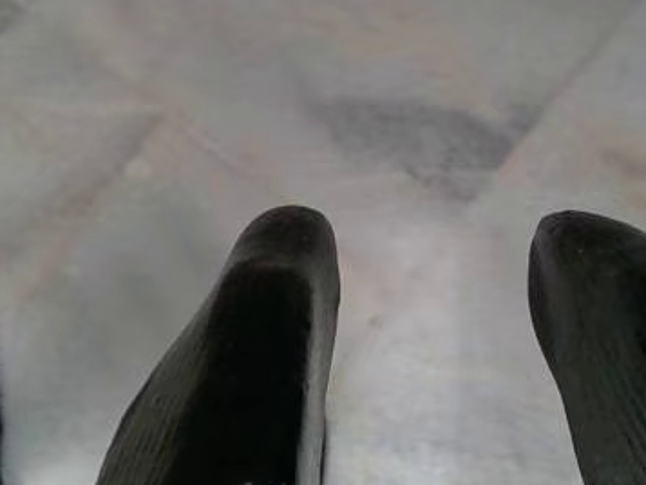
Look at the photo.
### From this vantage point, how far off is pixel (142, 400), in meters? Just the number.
0.066

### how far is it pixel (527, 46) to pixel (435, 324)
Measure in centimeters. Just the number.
28.1

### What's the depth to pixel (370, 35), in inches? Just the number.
27.2

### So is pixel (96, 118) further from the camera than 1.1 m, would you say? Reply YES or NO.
NO.

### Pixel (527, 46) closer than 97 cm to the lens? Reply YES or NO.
YES.

